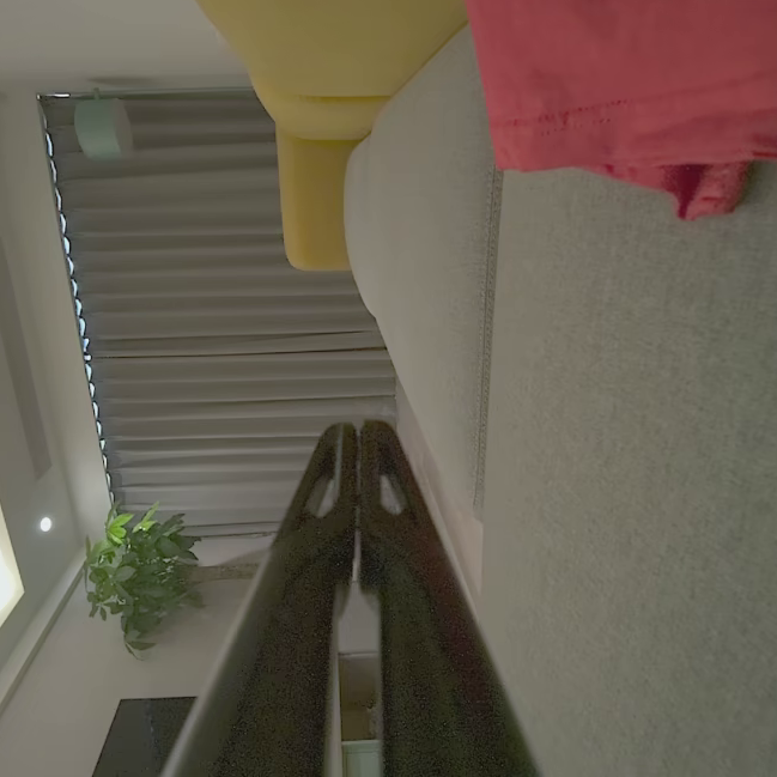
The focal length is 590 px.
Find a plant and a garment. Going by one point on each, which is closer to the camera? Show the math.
Plant: pixel (141, 559), depth: about 334.9 cm
Garment: pixel (679, 30), depth: about 13.2 cm
Depths: 13.2 < 334.9
Answer: garment
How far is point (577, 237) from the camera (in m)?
0.24
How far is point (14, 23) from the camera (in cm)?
179.1
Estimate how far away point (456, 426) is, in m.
0.65
